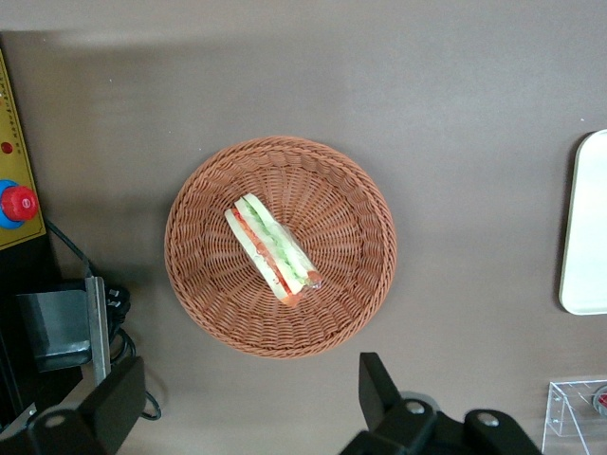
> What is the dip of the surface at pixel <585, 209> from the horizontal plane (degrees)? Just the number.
1
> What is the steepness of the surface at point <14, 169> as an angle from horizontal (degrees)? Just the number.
88
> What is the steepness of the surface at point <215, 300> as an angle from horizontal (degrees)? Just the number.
57
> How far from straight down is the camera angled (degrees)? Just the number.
13
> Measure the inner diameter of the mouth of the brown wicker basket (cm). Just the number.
27.4
